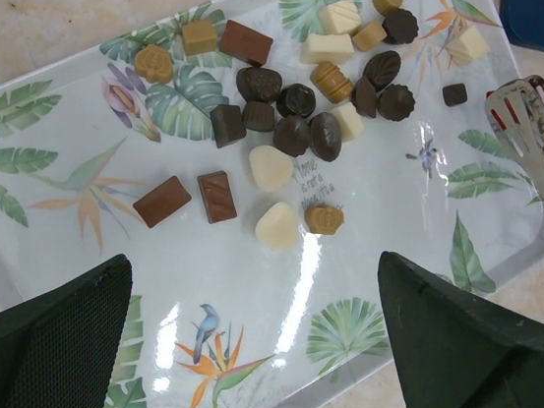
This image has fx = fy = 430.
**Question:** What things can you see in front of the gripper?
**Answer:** Chocolates, a patterned tray, a slotted utensil, a dark blue object

**Question:** From where this photo was taken, how far away is the tray at (x=154, y=308)?
**Answer:** around 30.4 centimeters

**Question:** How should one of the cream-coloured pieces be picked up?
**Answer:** Gently, by its sides, without squeezing hard

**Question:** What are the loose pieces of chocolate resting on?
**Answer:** They are on a white tray decorated with leaves, flowers and birds.

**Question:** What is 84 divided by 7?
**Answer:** 84 divided by 7 is 12.

**Question:** Is the distance from the camera to pixel (x=409, y=397) smaller than the distance from the camera to pixel (x=321, y=204)?
**Answer:** yes

**Question:** closer one? pixel (x=90, y=33) / pixel (x=433, y=111)
**Answer:** pixel (x=90, y=33)

**Question:** camera to pixel (x=136, y=13) distance pls
**Answer:** around 30.6 centimeters

